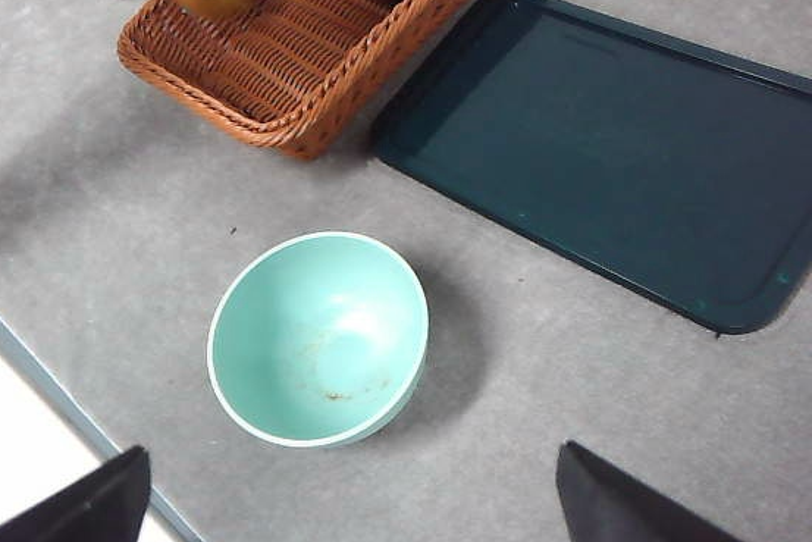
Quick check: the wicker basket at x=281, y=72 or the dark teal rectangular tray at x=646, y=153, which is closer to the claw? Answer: dark teal rectangular tray
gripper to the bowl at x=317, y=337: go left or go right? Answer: left
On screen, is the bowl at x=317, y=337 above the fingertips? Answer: yes
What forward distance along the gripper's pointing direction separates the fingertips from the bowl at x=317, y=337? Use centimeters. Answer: 26.1
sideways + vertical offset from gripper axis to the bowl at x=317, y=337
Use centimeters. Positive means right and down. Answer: -2.2, 9.0
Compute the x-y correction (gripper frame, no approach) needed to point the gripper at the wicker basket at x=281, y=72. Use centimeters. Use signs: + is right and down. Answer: -5.4, -5.6
